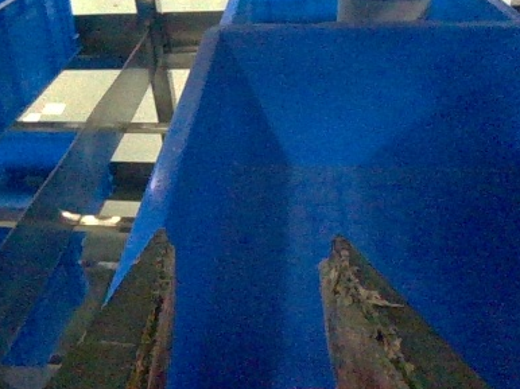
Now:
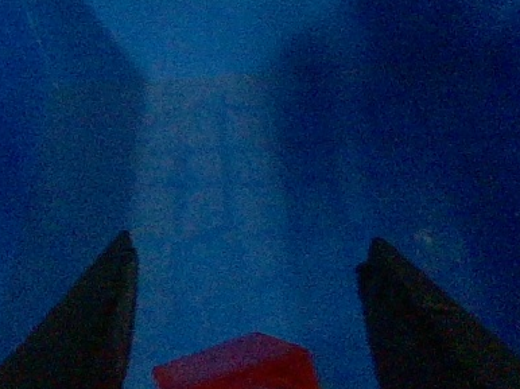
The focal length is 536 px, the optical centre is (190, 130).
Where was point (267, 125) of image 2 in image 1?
[369, 194]
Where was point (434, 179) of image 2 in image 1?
[473, 230]
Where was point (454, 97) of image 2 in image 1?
[489, 188]
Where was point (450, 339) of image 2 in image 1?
on the gripper
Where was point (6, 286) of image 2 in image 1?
[221, 258]
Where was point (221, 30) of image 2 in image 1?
[342, 137]
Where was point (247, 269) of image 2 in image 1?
hidden
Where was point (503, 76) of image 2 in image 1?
out of view
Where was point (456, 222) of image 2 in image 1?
[486, 253]
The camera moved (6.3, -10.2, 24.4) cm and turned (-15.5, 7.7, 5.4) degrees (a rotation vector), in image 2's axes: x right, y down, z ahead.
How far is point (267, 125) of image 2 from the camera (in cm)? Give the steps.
Match in image 1: (369, 194)
Lens distortion: small
Without the rotation = (369, 194) rotated by (15.5, -7.7, -5.4) degrees = (291, 35)
Disparity in y = 35 - 125 = -90 px
Pixels from centre = 35 - 130 = -95 px
Depth = (focal length × move down - pixels from centre × move ahead) / disparity = (536 × (-10.2) - (-95) × 24.4) / (-90) = (-5467.2 - (-2318)) / (-90) = -3149.2 / (-90) = 35.0 cm
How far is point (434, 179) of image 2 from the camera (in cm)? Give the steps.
Match in image 1: (473, 230)
Lens distortion: small
Without the rotation = (473, 230) rotated by (15.5, -7.7, -5.4) degrees = (386, 60)
Disparity in y = 60 - 179 = -119 px
Pixels from centre = 60 - 130 = -70 px
Depth = (focal length × move down - pixels from centre × move ahead) / disparity = (536 × (-10.2) - (-70) × 24.4) / (-119) = (-5467.2 - (-1708)) / (-119) = -3759.2 / (-119) = 31.6 cm
